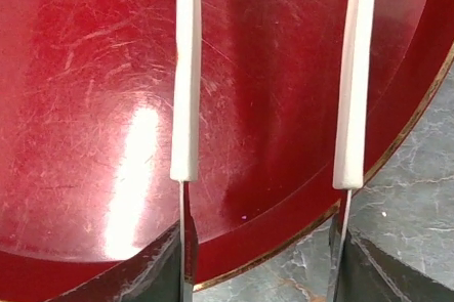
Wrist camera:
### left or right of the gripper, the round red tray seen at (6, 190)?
Left

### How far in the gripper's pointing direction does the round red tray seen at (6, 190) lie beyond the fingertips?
About 1.1 inches

